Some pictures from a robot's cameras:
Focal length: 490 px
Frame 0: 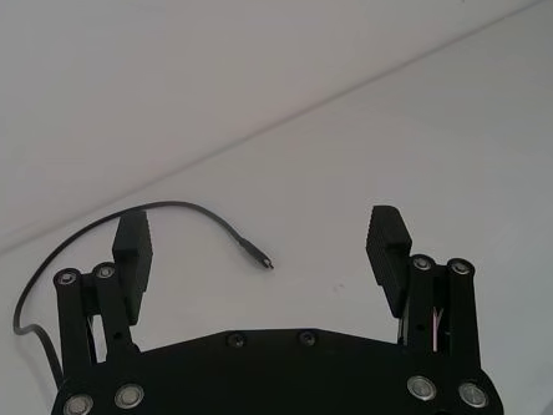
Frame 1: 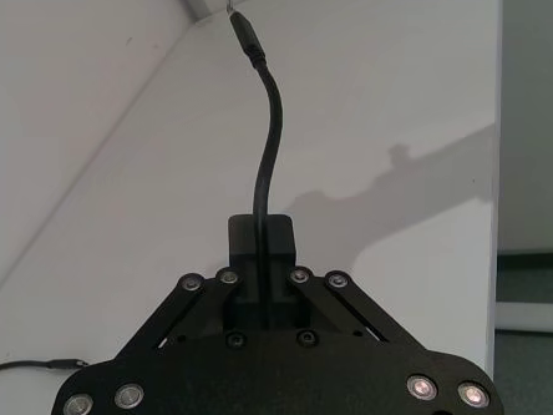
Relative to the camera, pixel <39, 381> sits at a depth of 421 millimetres.
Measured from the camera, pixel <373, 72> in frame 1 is 499 millimetres away.
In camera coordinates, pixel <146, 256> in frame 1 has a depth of 455 millimetres.
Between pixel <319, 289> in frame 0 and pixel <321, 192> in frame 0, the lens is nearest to pixel <319, 289> in frame 0.
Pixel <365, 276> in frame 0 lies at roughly 347 millimetres from the camera.
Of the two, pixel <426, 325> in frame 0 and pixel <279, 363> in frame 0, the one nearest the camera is pixel <279, 363> in frame 0.
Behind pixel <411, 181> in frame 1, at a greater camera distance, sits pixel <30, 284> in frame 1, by 152 millimetres.
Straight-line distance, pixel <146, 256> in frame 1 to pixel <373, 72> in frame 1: 288 millimetres.
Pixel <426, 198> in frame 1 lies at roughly 357 millimetres from the camera.
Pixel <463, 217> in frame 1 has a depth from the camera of 334 millimetres.
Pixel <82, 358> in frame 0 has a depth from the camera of 119 millimetres.
